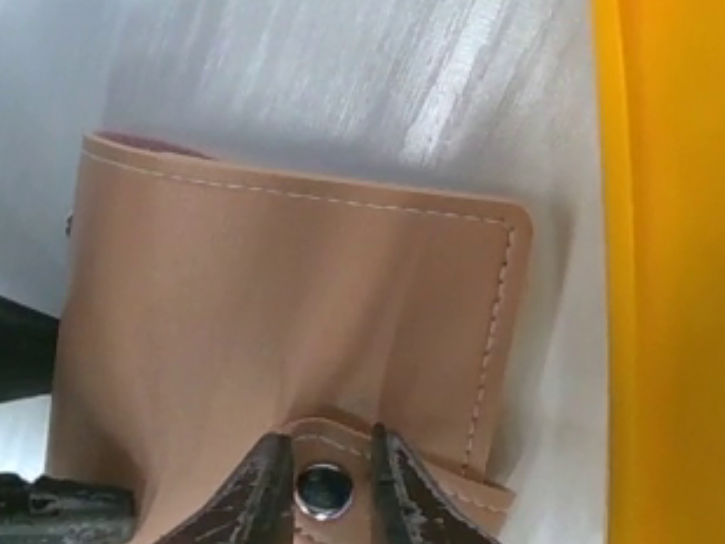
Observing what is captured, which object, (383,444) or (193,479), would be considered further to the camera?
(193,479)

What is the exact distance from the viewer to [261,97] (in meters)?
0.158

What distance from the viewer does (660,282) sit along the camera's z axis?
0.377 ft

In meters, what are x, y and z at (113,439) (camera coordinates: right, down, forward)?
(-0.043, 0.029, 0.159)

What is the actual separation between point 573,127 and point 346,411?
0.192 ft

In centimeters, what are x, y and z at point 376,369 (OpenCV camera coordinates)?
(0.2, 1.6, 14.9)

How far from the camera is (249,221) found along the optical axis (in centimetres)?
14.7

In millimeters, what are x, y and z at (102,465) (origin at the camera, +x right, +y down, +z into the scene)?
(-46, 34, 160)

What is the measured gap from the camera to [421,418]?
15.0cm

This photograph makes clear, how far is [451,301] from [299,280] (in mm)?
25

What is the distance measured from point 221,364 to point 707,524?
0.079 m

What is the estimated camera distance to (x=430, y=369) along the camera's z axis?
14.8cm

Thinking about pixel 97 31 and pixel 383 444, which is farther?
pixel 97 31

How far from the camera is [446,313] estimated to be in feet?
0.479

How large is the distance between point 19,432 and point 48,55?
0.250 ft

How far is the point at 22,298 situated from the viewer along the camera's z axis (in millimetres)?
179

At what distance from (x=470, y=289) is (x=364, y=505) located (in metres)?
0.042

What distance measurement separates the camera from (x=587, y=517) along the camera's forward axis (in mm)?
161

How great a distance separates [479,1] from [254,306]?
0.060m

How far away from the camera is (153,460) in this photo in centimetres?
15.8
